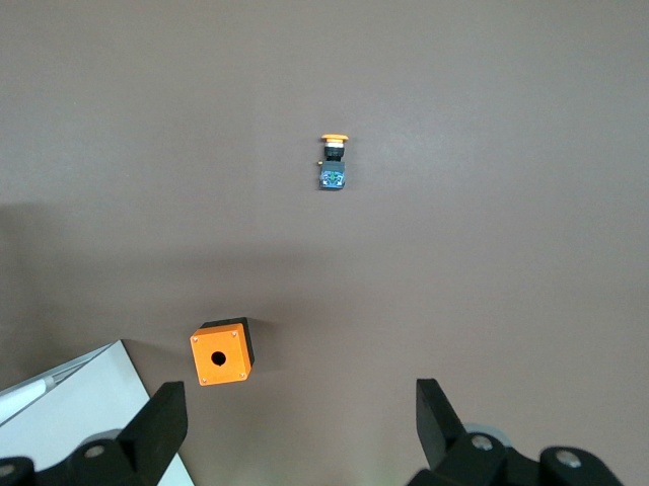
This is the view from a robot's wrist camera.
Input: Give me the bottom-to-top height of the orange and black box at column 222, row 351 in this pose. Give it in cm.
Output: 6.3
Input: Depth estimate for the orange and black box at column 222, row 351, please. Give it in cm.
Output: 56.9
